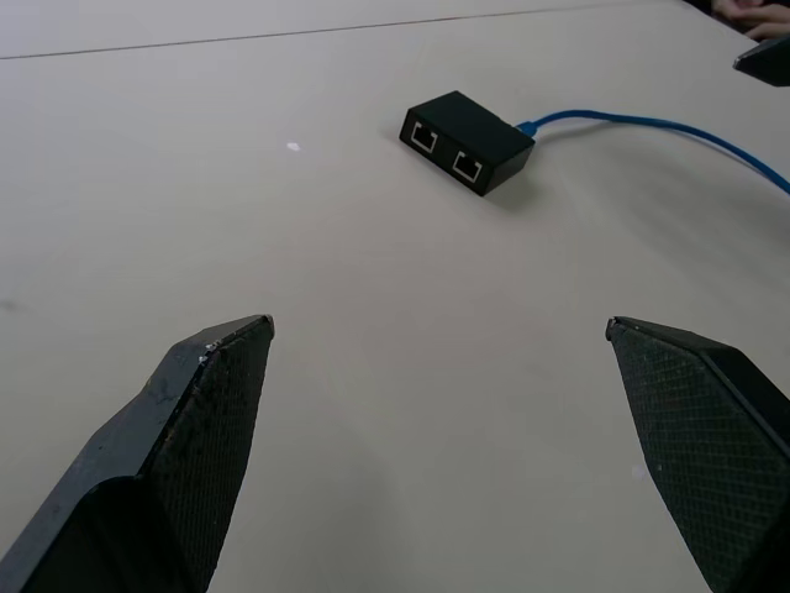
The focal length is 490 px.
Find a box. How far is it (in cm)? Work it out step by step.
Pixel: (467, 142)
Opposite edges: (415, 106), (515, 173)
Span in pixels = √((515 - 415)² + (173 - 106)²) = 120 px
Real span ≈ 6.4 cm
Depth = focal length × real span / span in pixels = 490 × 6.4 / 120 = 26.1 cm
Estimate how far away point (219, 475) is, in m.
0.072
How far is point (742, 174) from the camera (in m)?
0.348
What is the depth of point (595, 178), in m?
0.289
